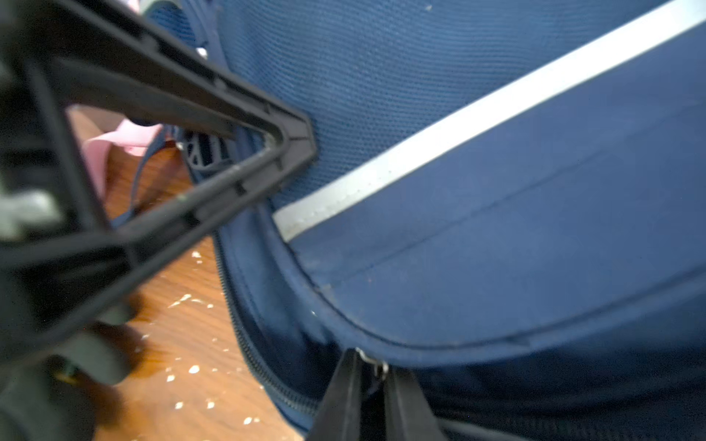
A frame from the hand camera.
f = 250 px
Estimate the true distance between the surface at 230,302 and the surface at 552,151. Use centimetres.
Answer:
Somewhere around 14 centimetres.
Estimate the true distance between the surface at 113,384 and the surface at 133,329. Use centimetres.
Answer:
Somewhere around 4 centimetres.
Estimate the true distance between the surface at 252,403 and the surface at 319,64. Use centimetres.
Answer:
Somewhere around 19 centimetres.
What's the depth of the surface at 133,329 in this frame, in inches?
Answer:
About 8 inches.
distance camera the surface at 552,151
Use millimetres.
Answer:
It's 77 millimetres away.
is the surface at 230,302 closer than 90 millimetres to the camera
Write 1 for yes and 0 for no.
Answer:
0
